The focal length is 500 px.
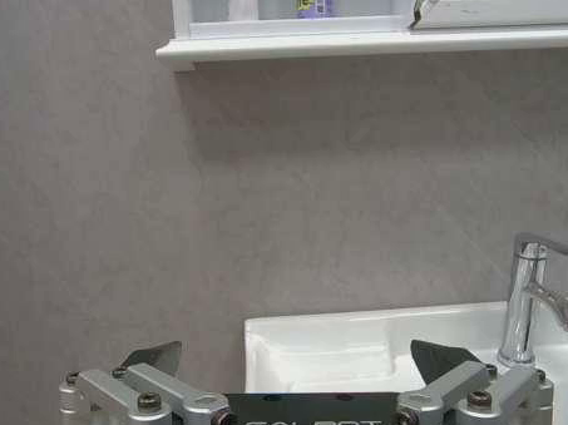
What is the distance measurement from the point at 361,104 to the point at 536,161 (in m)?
0.271

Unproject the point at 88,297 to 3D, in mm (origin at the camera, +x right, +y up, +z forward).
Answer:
(-289, -126, 714)

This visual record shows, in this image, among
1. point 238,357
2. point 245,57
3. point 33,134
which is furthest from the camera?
point 238,357

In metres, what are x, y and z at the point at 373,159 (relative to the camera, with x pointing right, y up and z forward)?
(0.126, 0.074, 0.707)

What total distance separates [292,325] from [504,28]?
47.0 cm

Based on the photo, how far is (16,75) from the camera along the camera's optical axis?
655 mm

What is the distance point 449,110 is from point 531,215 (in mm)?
203

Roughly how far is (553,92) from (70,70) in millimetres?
668

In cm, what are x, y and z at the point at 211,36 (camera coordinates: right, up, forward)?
(-8.5, 20.3, 57.9)

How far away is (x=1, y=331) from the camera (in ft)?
2.342

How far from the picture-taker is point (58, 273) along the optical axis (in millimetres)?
705

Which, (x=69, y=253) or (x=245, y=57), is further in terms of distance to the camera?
(x=69, y=253)

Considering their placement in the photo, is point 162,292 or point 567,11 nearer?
point 567,11

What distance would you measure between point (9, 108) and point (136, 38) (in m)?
0.197

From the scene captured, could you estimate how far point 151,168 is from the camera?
688 mm

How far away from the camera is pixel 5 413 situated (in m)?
0.737

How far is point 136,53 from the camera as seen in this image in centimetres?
66.1

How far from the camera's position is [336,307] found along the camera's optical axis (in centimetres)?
74.3

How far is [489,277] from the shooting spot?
29.64 inches

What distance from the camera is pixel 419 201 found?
0.723 m

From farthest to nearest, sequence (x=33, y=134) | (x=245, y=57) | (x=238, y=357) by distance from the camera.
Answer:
(x=238, y=357) > (x=33, y=134) > (x=245, y=57)

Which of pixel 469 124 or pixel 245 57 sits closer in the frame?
pixel 245 57

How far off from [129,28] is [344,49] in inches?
11.44
